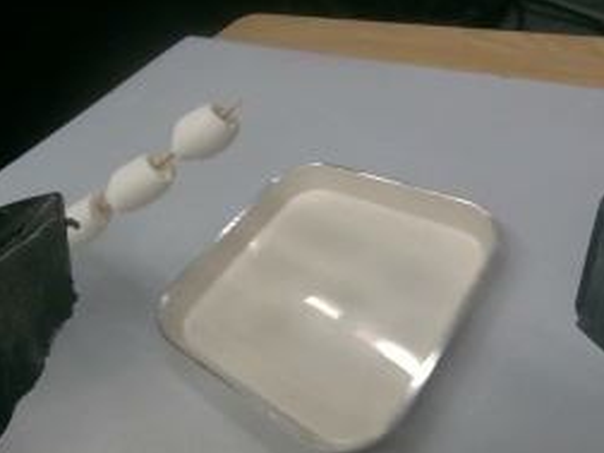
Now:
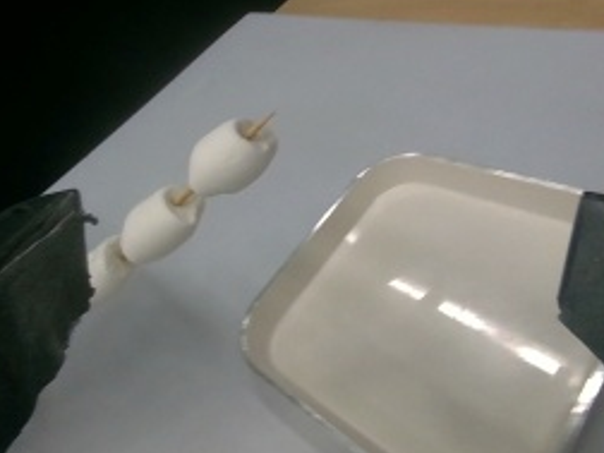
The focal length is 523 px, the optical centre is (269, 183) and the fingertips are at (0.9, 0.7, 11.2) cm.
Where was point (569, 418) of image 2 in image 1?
[408, 389]
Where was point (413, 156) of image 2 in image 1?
[321, 166]
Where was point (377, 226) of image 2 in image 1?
[285, 226]
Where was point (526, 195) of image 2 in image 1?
[413, 202]
